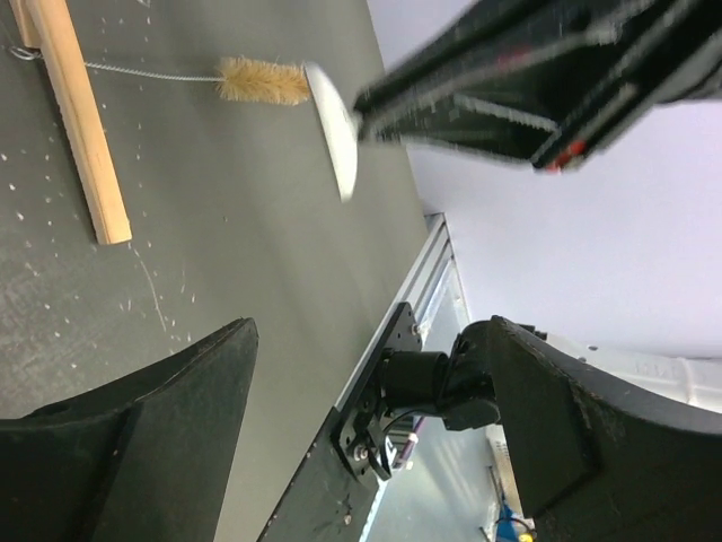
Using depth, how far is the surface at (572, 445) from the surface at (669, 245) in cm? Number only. 62.5
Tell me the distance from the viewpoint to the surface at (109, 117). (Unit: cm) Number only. 21.5
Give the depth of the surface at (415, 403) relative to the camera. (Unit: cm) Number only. 40.7
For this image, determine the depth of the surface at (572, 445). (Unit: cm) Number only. 8.4
